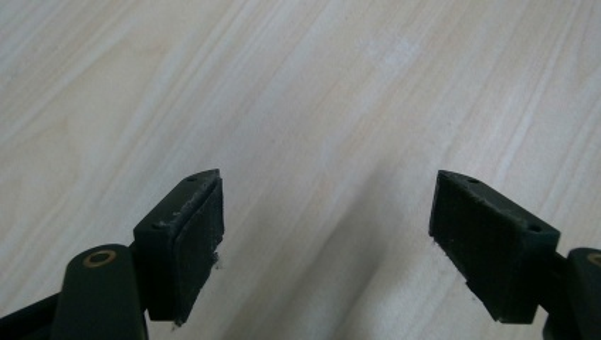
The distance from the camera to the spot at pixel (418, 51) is 5.6 inches.
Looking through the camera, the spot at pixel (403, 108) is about 5.4 inches away.
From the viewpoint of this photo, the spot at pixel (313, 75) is 5.5 inches away.
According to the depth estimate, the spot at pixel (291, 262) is 4.9 inches from the camera.
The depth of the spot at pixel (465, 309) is 4.8 inches.
